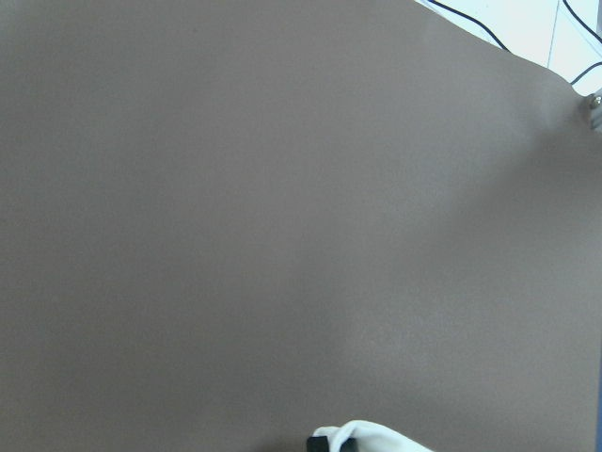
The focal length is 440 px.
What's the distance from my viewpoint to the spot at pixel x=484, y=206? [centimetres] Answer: Around 25.1 cm.
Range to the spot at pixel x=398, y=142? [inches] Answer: Around 9.9 in.
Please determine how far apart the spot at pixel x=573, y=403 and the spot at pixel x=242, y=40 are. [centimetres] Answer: Around 26.0 cm.
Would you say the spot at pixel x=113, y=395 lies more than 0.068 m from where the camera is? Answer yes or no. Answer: Yes.
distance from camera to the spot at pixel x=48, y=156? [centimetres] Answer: Around 19.2 cm.
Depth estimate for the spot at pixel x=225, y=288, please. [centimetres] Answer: Around 19.2 cm.
